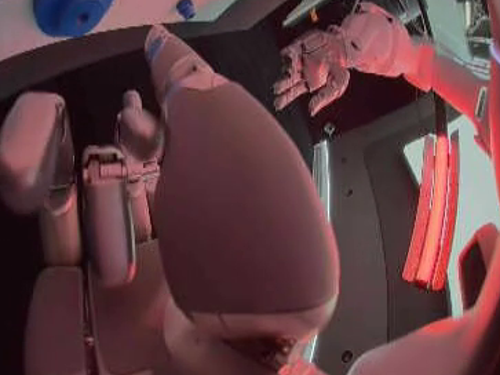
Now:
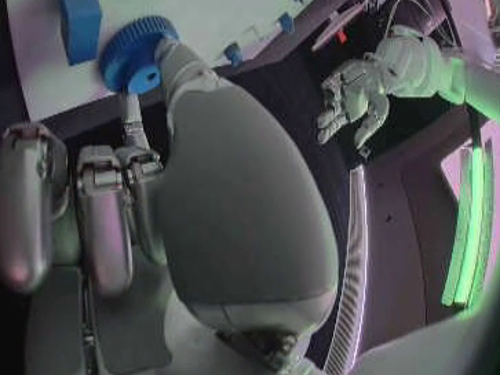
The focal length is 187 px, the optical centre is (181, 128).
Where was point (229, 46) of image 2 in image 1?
[181, 0]
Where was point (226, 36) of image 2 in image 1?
out of view
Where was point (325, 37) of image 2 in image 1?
[297, 14]
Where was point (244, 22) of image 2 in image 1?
out of view
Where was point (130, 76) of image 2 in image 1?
[62, 16]
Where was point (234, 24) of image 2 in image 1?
out of view
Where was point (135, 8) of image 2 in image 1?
out of view
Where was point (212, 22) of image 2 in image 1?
out of view
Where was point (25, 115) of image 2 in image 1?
out of view
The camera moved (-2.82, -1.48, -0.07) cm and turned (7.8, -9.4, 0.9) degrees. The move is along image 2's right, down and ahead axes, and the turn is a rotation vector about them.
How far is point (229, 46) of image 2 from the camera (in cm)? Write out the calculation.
Same point in image 1: (181, 0)
Lens distortion: too large to triangulate
Estimated depth ≈ 22.6 cm
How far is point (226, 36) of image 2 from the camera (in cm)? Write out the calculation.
Same point in image 1: out of view, so can't triangulate
Estimated depth ≈ 19.9 cm
